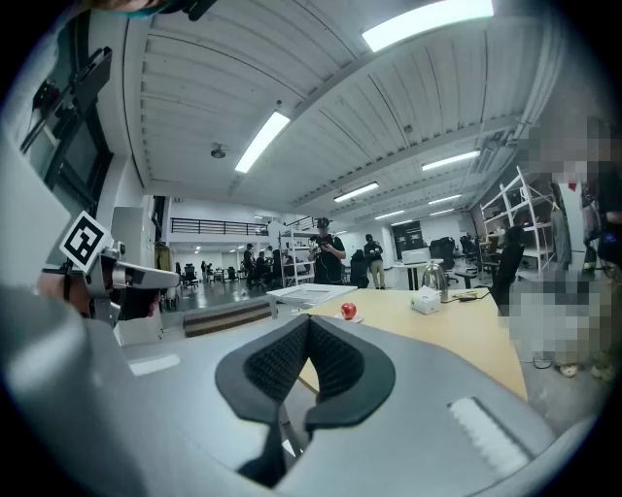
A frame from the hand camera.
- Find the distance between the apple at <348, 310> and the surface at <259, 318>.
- 2.51 m
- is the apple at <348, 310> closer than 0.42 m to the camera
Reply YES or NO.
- NO
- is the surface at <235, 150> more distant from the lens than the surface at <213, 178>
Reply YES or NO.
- NO
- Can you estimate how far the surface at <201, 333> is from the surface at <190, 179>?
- 2.88 m
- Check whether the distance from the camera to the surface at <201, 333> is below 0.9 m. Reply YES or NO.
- NO
